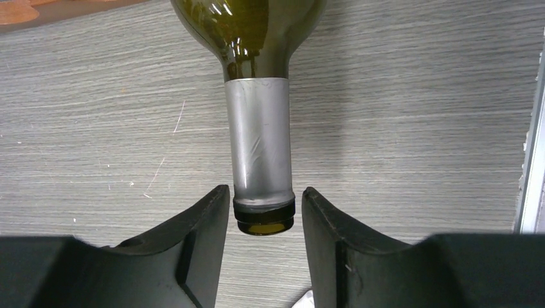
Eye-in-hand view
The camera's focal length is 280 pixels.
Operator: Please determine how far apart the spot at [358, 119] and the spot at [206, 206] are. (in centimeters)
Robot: Roughly 12.7 centimeters
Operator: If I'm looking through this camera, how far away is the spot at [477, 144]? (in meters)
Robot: Roughly 0.178 meters
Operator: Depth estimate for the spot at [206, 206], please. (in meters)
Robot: Roughly 0.109 meters
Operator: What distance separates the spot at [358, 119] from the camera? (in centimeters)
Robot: Roughly 19.1 centimeters
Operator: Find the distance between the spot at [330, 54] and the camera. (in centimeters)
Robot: Roughly 18.4 centimeters
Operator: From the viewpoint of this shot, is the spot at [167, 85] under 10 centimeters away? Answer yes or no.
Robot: No
